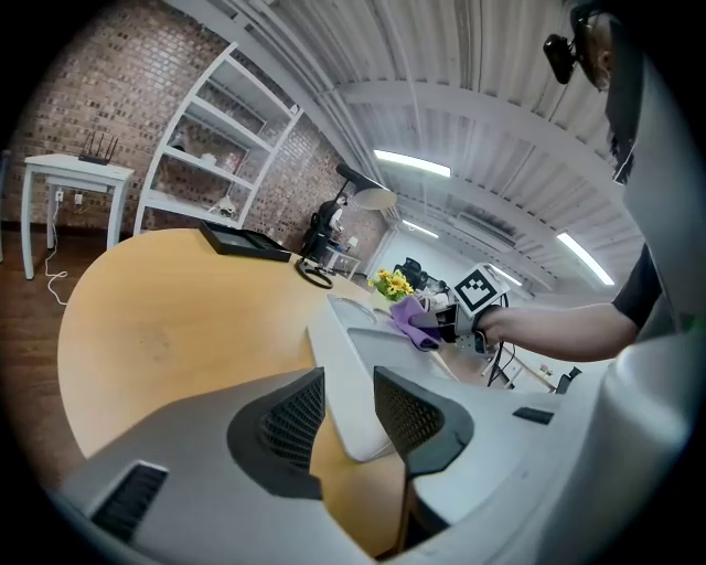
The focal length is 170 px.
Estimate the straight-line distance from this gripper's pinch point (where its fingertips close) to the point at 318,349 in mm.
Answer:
170

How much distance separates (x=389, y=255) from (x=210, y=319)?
208.86 inches

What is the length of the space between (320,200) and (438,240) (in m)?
3.742

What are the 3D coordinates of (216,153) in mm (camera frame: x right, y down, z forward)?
(-1545, -1438, 1302)

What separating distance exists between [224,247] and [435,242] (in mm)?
5406

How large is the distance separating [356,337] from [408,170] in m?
3.636

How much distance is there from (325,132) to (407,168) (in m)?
1.650

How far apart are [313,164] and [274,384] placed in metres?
3.189

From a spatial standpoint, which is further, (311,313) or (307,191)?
(307,191)

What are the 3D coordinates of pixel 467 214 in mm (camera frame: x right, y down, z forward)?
(2528, -1446, 3125)

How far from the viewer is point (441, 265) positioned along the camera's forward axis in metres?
4.763

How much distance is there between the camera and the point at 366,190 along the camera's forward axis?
505 mm

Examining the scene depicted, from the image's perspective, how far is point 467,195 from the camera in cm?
244.3

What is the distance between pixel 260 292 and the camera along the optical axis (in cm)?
35.6

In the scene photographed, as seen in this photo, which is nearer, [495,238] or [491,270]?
[491,270]

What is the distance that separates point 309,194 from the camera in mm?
2752

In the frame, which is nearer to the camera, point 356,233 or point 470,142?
point 470,142

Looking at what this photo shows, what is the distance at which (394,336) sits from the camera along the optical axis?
11.10 inches

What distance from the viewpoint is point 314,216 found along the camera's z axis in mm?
2837

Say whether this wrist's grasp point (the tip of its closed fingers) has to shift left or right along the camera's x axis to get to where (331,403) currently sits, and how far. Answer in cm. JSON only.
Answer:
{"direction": "left", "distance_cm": 3.5}

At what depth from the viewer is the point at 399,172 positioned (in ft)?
9.813

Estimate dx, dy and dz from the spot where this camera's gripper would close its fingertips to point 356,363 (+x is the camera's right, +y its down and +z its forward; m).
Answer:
(-0.003, 0.042, 0.068)

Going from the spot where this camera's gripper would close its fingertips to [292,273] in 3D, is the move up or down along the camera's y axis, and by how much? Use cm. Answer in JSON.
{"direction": "up", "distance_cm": 7.9}

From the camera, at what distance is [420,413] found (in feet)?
0.199

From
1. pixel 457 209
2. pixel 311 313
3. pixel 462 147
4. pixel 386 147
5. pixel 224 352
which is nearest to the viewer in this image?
pixel 224 352

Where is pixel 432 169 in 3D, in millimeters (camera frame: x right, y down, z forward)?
(1068, -1473, 1855)

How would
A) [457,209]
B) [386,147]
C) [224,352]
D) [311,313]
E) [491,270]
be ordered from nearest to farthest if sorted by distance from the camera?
1. [224,352]
2. [491,270]
3. [311,313]
4. [386,147]
5. [457,209]
